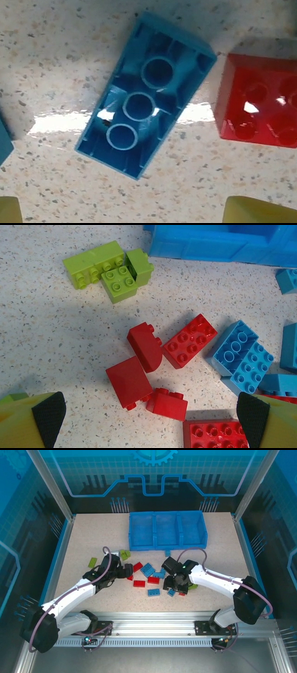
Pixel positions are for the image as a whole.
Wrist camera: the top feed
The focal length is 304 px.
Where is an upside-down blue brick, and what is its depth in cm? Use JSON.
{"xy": [144, 96], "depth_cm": 12.6}
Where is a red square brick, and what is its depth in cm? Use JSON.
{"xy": [267, 100], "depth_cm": 11.5}
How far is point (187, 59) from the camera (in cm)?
11.9
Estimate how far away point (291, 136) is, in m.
0.119
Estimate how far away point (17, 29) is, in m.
0.139
